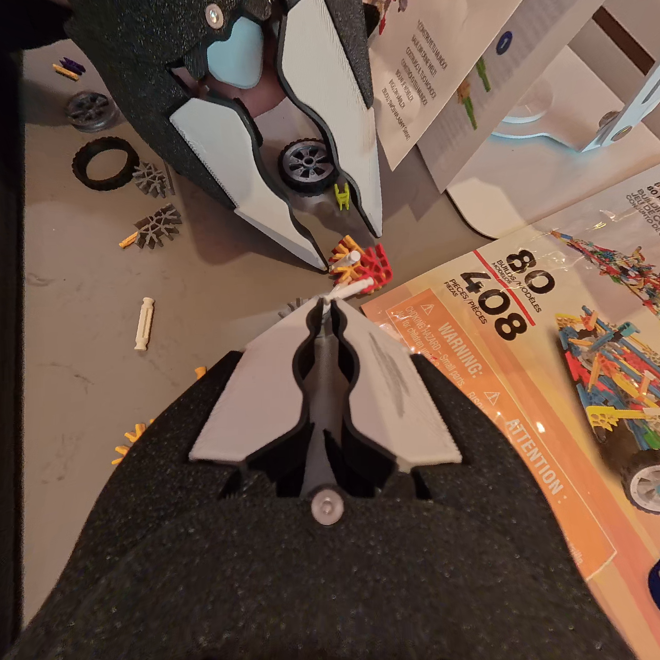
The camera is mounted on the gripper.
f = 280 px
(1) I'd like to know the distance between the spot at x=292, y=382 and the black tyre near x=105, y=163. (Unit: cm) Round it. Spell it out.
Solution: Twenty-five centimetres
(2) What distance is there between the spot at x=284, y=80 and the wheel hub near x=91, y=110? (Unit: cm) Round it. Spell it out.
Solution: Twenty-two centimetres
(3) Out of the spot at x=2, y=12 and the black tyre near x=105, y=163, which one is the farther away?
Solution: The black tyre near x=105, y=163
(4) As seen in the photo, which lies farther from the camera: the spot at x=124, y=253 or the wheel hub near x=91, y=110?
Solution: The wheel hub near x=91, y=110
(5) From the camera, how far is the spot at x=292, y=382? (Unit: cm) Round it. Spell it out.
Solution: Eight centimetres
